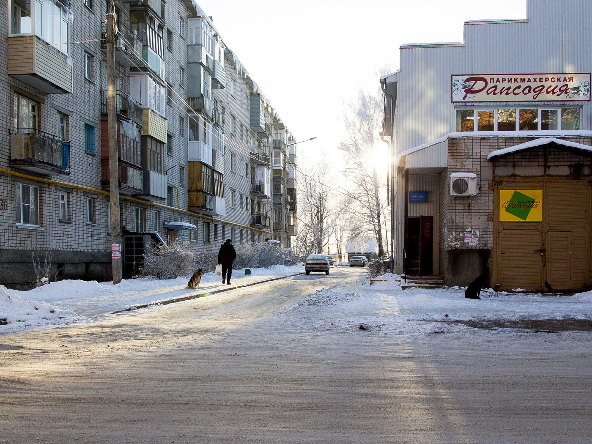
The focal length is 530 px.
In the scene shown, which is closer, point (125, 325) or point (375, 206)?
point (125, 325)

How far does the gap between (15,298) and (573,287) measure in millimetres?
15593

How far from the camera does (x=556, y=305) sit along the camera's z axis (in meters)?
13.8

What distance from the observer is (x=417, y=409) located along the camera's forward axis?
476cm

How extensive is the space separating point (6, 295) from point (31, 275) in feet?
22.0

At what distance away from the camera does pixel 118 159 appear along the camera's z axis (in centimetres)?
2261

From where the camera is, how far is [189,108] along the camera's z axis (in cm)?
3381

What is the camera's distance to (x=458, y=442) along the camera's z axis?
13.0ft

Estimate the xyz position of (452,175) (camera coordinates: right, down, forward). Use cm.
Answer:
(494, -146, 1671)

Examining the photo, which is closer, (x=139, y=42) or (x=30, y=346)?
(x=30, y=346)

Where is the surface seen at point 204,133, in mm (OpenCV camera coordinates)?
(-6263, -6056, 36037)

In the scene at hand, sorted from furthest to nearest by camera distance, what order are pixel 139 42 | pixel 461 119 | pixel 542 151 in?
pixel 139 42
pixel 461 119
pixel 542 151

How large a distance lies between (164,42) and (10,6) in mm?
13431

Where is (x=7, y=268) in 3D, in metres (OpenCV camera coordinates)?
(-9.01, 1.45, 16.27)

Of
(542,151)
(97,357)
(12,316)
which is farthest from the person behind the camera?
(542,151)

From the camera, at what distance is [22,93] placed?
17.5 metres

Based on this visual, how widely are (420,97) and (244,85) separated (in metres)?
30.7

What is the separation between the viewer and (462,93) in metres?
20.4

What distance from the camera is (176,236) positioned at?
1235 inches

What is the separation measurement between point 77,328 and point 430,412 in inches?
295

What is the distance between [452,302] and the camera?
1347 cm

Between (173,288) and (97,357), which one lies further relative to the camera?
(173,288)

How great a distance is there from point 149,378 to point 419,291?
1207 centimetres
